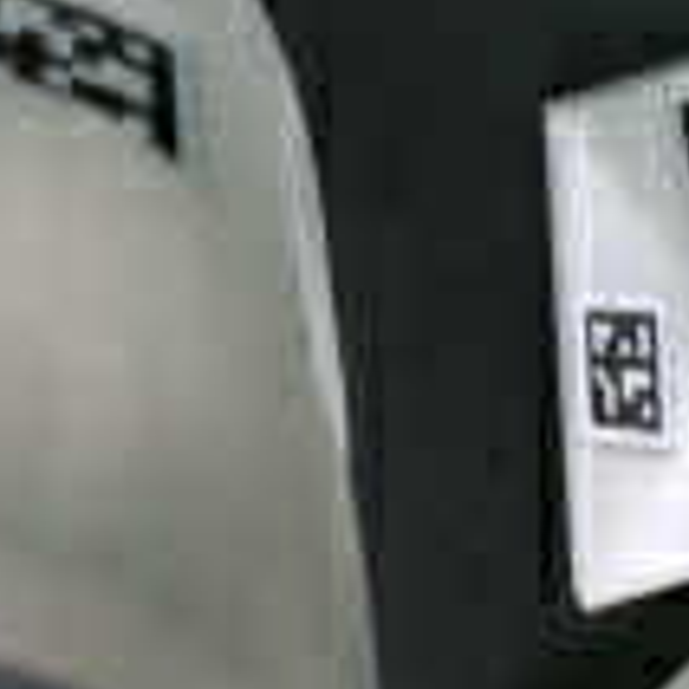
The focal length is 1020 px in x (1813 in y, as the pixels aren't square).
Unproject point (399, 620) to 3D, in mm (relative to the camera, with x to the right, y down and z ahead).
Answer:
(17, 48, 317)

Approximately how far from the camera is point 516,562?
1.045ft

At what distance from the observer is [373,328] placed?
304 millimetres

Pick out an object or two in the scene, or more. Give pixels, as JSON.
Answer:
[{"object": "shade", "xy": [9, 282]}]

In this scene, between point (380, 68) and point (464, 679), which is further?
point (464, 679)

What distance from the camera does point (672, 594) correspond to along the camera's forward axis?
32.6 cm

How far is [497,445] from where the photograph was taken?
313 mm

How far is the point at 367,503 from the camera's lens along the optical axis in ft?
1.02

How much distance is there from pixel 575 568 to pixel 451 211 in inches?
2.84

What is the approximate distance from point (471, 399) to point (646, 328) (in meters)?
0.05

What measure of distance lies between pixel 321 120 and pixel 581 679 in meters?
0.13

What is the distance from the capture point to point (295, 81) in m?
0.29

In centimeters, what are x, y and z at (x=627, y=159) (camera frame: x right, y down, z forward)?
(7.8, -2.9, 28.9)

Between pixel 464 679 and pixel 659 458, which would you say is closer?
pixel 659 458

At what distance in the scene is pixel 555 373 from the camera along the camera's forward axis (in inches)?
12.26

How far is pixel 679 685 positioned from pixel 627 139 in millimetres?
99

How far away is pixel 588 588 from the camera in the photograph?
310 millimetres
